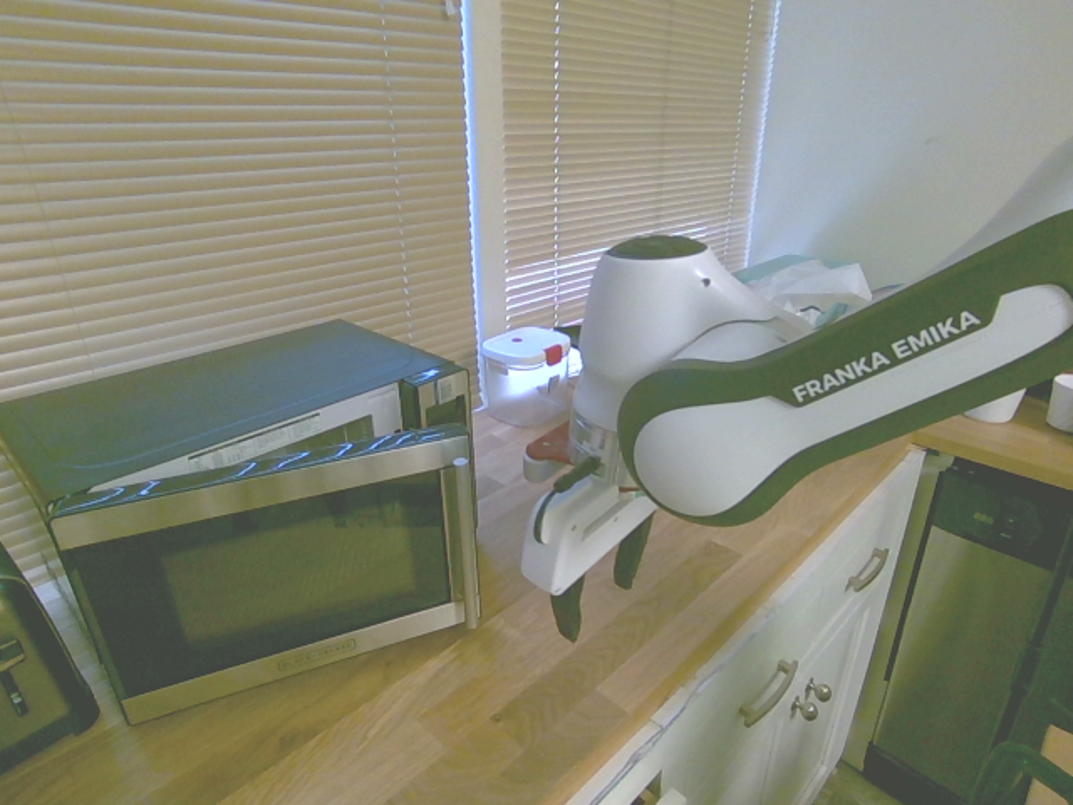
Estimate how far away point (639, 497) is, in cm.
56.1
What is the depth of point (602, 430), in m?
0.491
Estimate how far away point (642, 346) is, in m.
0.449
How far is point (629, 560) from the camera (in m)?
0.638
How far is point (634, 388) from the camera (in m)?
0.465
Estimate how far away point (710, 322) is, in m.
0.443
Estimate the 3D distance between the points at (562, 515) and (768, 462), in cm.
17.8
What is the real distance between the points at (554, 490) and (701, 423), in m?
0.155
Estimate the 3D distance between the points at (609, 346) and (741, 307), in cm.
8.9
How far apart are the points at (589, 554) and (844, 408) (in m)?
0.256
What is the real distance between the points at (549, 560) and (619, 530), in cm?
8.6
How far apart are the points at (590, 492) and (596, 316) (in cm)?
13.3
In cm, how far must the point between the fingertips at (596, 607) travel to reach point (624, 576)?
4.3
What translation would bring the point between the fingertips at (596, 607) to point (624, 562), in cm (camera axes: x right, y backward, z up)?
2.8, -1.2, 4.0
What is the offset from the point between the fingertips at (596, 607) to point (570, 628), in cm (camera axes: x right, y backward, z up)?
-2.6, 4.7, -0.3
